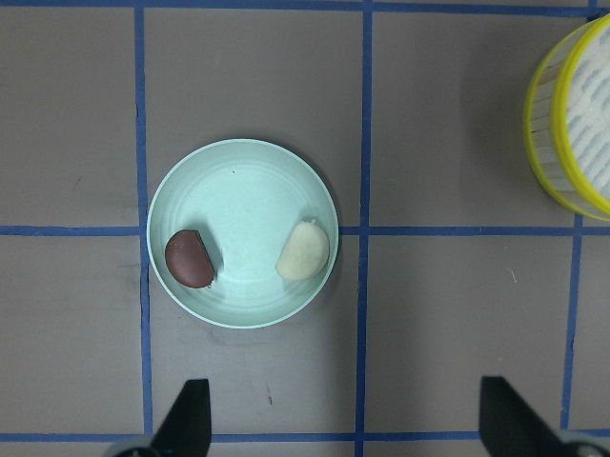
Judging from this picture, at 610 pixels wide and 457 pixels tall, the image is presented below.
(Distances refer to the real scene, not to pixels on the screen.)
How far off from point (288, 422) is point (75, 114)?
0.415 m

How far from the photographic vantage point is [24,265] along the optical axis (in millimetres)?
485

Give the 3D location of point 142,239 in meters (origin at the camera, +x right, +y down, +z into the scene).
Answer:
(-0.184, 0.013, 0.486)

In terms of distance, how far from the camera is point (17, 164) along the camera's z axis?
47.6 centimetres

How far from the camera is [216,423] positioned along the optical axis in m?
0.506

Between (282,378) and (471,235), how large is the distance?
0.880 feet

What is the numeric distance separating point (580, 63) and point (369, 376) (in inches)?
15.83

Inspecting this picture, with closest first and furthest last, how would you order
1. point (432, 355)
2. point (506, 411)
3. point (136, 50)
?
point (506, 411) < point (136, 50) < point (432, 355)

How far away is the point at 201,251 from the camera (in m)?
0.454

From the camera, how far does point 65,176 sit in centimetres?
47.8

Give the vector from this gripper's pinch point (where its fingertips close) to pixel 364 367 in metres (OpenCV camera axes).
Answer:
(0.052, 0.101, 0.344)

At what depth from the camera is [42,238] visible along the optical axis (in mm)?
483

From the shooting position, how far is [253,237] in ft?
1.596

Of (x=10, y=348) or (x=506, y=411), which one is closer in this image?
(x=506, y=411)

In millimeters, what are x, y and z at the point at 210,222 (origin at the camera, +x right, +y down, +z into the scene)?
(-109, -6, 484)

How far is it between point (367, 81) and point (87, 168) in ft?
1.044

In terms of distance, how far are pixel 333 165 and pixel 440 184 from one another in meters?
0.122

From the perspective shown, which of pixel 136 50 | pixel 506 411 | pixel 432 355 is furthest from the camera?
pixel 432 355

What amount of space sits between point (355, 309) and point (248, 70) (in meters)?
0.289

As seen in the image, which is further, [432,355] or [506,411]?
[432,355]

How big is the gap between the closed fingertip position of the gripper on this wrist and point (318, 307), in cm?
33.9

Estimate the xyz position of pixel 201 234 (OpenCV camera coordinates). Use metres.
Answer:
(-0.118, 0.008, 0.484)

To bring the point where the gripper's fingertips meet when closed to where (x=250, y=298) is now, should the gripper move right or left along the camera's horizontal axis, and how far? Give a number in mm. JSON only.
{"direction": "left", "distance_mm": 77}

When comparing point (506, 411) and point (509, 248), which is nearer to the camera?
point (506, 411)

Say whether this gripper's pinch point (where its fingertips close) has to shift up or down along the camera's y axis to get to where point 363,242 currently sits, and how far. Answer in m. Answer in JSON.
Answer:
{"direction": "up", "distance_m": 0.042}

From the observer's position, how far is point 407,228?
49.3cm

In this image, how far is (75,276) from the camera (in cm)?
48.7
